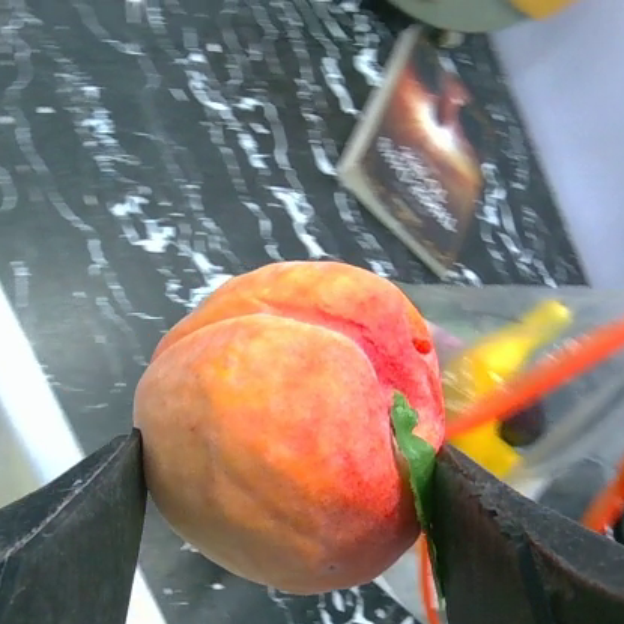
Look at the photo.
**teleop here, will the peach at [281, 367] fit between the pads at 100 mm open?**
Yes.

